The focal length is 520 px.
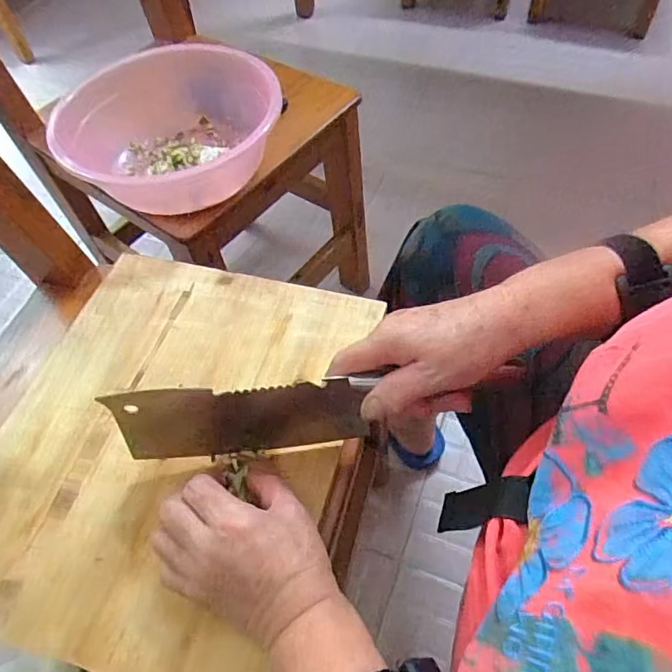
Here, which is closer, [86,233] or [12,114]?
[12,114]

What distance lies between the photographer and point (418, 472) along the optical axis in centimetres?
84.4

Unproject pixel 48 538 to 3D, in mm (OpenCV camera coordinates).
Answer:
(-225, 159, 406)

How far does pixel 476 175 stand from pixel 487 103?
0.246m

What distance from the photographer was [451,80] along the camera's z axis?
151.3 cm

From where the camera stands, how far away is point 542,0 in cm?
168.4

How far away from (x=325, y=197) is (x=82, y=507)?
0.624 m

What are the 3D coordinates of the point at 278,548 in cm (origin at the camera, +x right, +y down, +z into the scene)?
(-3.6, 13.6, 33.1)

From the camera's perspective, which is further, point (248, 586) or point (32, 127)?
point (32, 127)

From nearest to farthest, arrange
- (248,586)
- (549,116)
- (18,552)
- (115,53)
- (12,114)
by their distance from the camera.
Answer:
(248,586) → (18,552) → (12,114) → (549,116) → (115,53)

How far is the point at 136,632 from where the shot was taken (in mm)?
360

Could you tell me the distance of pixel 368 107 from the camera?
1399 millimetres

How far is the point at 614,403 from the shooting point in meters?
0.233

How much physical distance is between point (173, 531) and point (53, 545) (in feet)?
0.420

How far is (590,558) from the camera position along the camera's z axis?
19.3cm

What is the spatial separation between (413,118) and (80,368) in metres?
1.209

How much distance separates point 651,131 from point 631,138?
1.98 inches

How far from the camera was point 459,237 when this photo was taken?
19.08 inches

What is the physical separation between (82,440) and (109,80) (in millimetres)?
472

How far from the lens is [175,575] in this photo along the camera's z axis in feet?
1.157

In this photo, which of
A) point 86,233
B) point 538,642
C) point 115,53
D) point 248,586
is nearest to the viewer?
point 538,642

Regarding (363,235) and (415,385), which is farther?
(363,235)

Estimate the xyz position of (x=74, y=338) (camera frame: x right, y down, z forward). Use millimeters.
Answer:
(-259, 2, 515)
